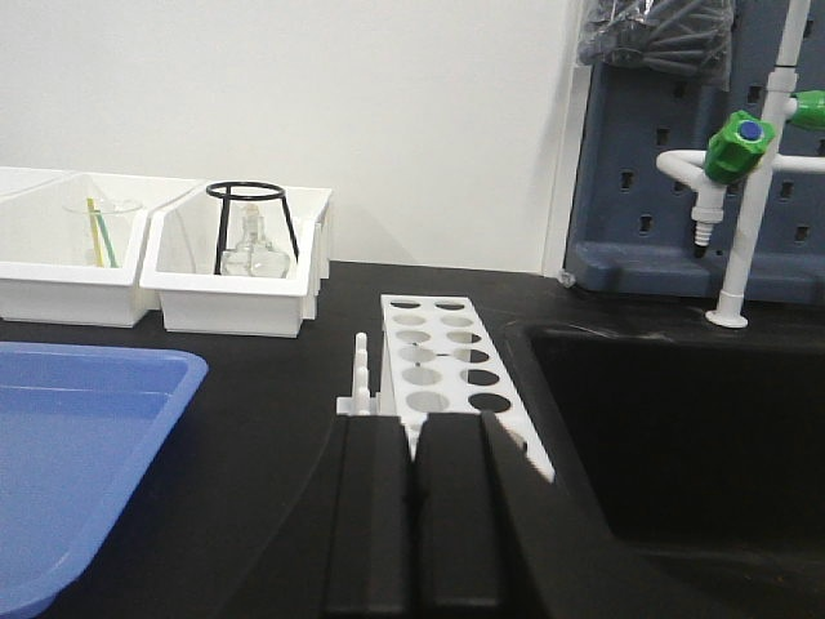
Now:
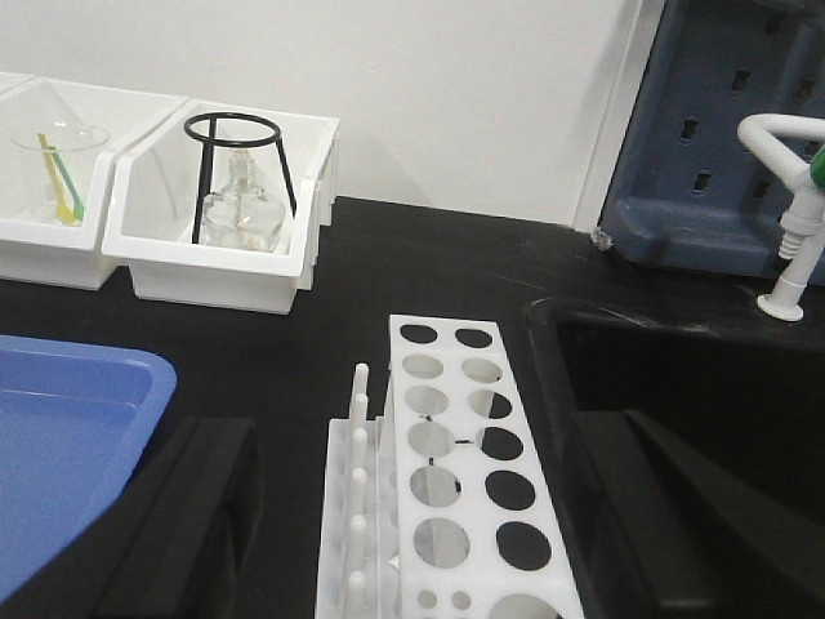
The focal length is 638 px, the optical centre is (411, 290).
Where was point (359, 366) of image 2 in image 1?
[358, 335]
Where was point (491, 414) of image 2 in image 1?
[465, 342]
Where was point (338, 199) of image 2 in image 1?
[334, 261]
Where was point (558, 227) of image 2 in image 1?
[529, 274]
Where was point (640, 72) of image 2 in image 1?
[578, 138]
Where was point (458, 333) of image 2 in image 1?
[437, 303]
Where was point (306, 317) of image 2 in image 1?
[311, 340]
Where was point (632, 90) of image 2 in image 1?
[574, 153]
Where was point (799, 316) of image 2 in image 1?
[744, 324]
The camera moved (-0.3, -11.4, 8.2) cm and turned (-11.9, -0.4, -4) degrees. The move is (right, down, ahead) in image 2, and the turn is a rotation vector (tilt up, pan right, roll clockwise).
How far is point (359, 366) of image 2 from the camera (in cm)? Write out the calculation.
In image 1: (358, 335)
Lens distortion: small
Without the rotation = (358, 335) rotated by (11.9, 0.4, 4) degrees = (364, 198)
Parallax in y = 198 − 366 = -168 px
Pixels from centre = 198 − 290 = -92 px
Depth = (focal length × move down − pixels from centre × move ahead) / parallax = (638 × (-11.4) − (-92) × 8.2) / (-168) = (-7273.2 − (-754.4)) / (-168) = -6518.8 / (-168) = 38.8 cm
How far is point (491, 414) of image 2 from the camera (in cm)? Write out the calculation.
In image 1: (465, 342)
Lens distortion: small
Without the rotation = (465, 342) rotated by (11.9, 0.4, 4) degrees = (471, 213)
Parallax in y = 213 − 414 = -201 px
Pixels from centre = 213 − 290 = -77 px
Depth = (focal length × move down − pixels from centre × move ahead) / parallax = (638 × (-11.4) − (-77) × 8.2) / (-201) = (-7273.2 − (-631.4)) / (-201) = -6641.8 / (-201) = 33.0 cm
